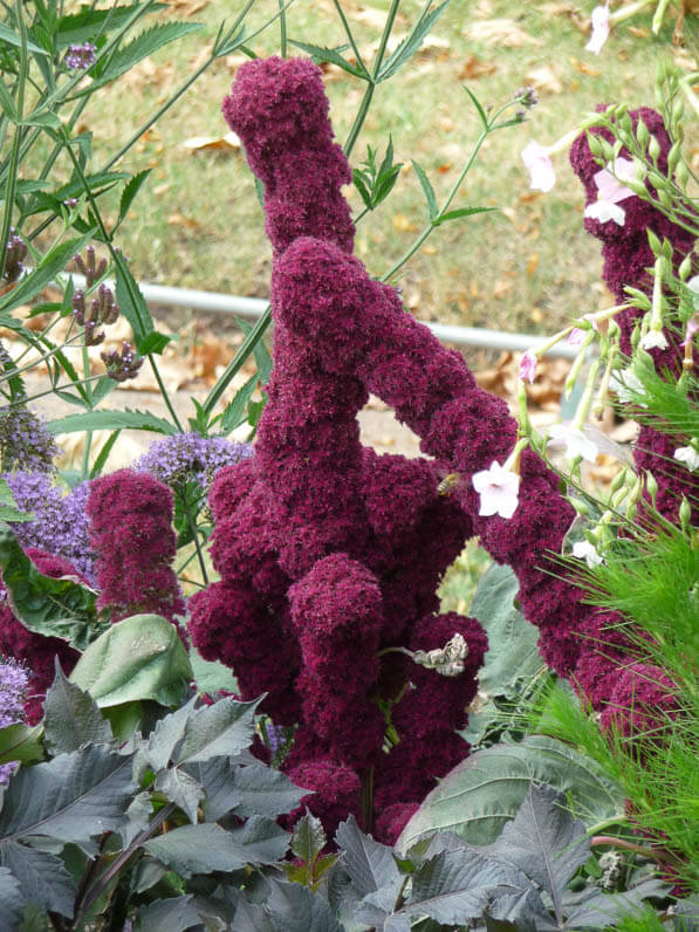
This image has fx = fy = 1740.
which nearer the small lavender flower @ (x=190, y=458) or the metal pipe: The small lavender flower
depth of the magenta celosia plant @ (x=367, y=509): 1134 mm
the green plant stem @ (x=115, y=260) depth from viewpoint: 1307 mm
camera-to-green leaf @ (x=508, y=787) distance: 1084 mm
